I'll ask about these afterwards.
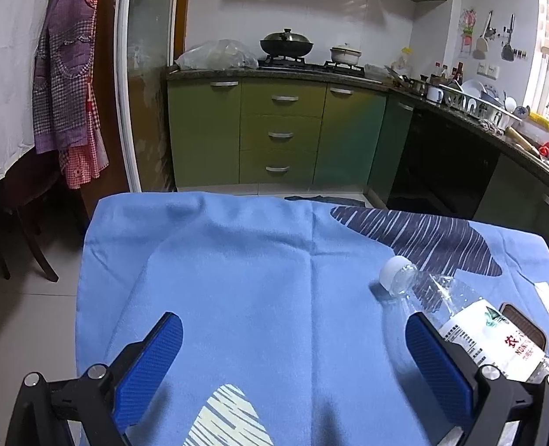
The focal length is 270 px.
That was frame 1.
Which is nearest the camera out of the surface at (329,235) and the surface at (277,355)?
the surface at (277,355)

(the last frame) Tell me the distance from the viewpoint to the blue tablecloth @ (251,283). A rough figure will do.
9 inches

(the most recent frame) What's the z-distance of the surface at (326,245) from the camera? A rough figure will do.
10 inches

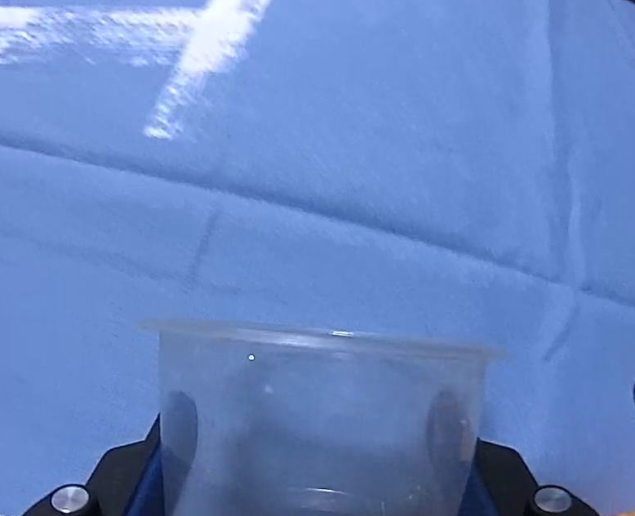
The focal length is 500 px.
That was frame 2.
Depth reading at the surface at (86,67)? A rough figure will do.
8 inches

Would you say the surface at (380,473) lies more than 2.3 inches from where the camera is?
yes

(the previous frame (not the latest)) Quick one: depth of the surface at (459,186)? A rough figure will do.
37 inches

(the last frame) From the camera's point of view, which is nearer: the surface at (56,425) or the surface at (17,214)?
the surface at (56,425)

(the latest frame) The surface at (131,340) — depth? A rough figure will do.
6 inches

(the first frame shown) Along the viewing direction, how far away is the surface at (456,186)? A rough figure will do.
38 inches

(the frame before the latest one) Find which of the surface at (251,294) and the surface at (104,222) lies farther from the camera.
the surface at (104,222)

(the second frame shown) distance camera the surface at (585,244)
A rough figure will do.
7 inches

